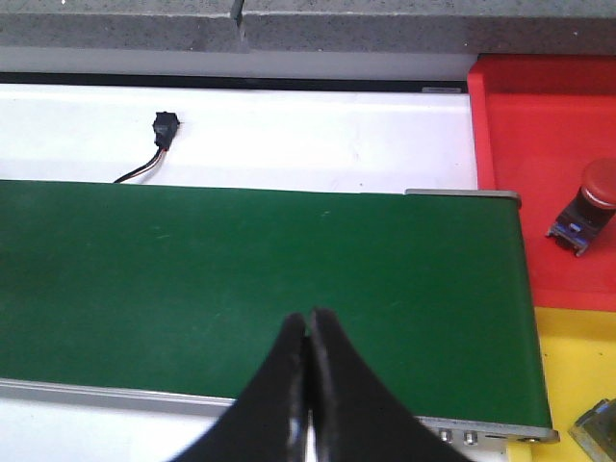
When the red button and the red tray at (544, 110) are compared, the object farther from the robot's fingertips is the red tray.
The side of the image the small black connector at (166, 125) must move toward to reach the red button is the right.
